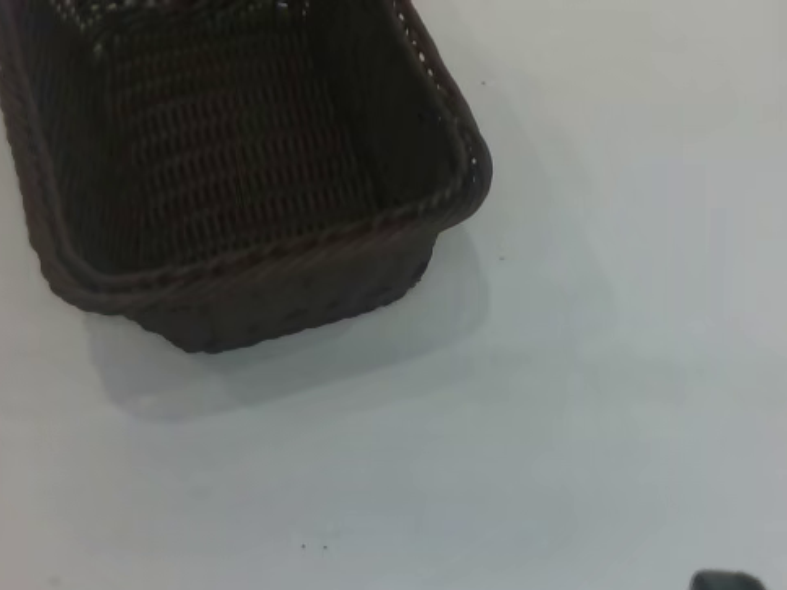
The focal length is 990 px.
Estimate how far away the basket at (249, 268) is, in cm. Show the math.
Real size ≈ 20.4 cm
Opposite edges: (17, 176), (491, 176)
Size in the image = 491 - 17 = 474 px
Depth = focal length · real size / size in the image = 990 · 20.4 / 474 = 42.6 cm
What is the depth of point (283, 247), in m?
0.41
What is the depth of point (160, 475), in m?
0.47
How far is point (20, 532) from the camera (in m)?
0.45
